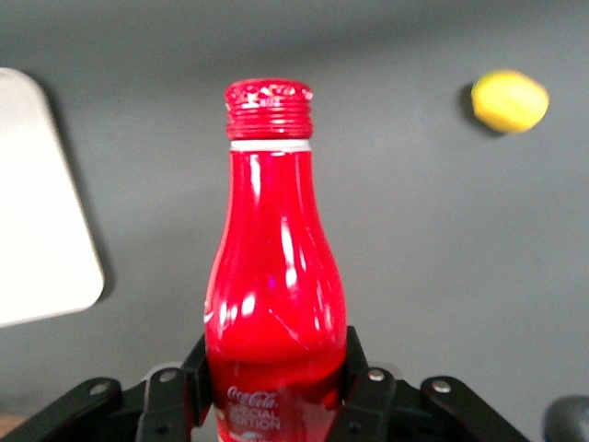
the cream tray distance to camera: 40 centimeters.
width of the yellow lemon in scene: 8 centimeters.
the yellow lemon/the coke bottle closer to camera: The coke bottle.
